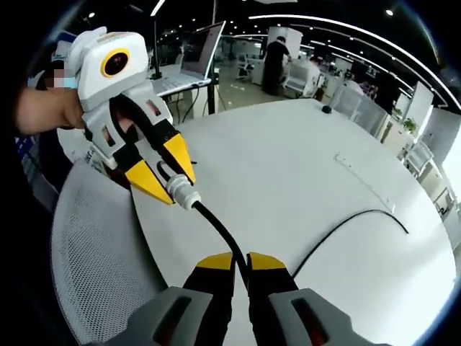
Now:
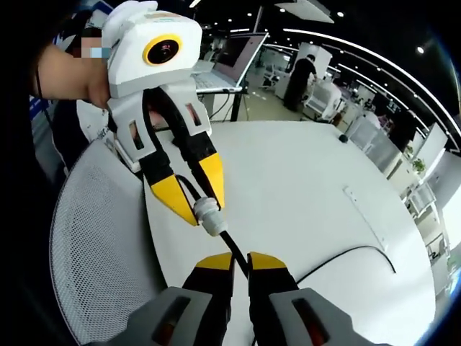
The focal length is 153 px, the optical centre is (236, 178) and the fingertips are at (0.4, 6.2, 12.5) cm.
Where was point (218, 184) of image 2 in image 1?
[185, 160]
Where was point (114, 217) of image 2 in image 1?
[107, 227]
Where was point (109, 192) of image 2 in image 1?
[100, 205]
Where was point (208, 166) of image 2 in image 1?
[172, 146]
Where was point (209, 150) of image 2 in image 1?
[171, 132]
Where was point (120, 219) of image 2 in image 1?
[113, 229]
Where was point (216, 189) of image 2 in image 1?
[184, 165]
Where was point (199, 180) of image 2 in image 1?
[168, 161]
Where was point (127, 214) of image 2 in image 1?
[120, 222]
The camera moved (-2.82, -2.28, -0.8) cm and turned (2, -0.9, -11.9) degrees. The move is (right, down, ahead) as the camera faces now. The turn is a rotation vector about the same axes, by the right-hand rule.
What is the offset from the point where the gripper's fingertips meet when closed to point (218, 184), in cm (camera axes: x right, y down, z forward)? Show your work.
Match in image 1: (185, 160)
Lens distortion: small
Corrected for the turn = (185, 160) rotated by (-2, 0.9, 11.9) degrees = (192, 156)
Shift in y = 156 - 184 = -28 px
Pixels from centre = 156 - 178 = -22 px
Depth = (focal length * move down - pixels from centre * move ahead) / shift = (153 * (-2.28) - (-22) * (-0.8)) / (-28) = (-348.84 - 17.6) / (-28) = -366.44 / (-28) = 13.1 cm
Right of the camera = (x - centre x) * depth / focal length = (218 - 236) * 13.1 / 153 = -1.5 cm
Down from the camera = (y - centre y) * depth / focal length = (184 - 178) * 13.1 / 153 = 0.5 cm
From the fingertips = (right, down, depth) - fingertips = (-1.5, 0.5, 13.1) - (0.4, 6.2, 12.5) = (-1.9, -5.7, 0.6) cm
Is that point where the fingertips would close? no
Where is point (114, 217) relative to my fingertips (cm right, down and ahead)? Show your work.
Match in image 1: (107, 227)
Lens distortion: too large to triangulate
Depth by eye ~ 20.4 cm
Right of the camera ~ -22.2 cm
Down from the camera ~ 7.0 cm
From the fingertips = (right, down, depth) - fingertips = (-22.2, 7.0, 20.4) - (0.4, 6.2, 12.5) = (-22.6, 0.8, 7.9) cm
Is that point where the fingertips would close? no
